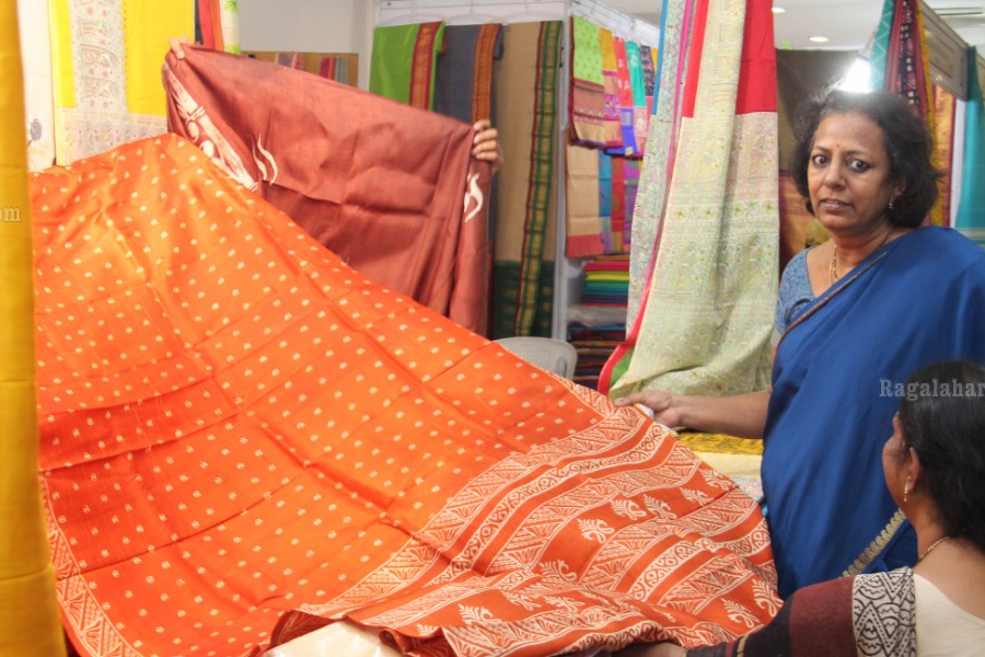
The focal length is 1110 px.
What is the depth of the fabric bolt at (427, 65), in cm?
484.0
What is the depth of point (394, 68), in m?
4.941
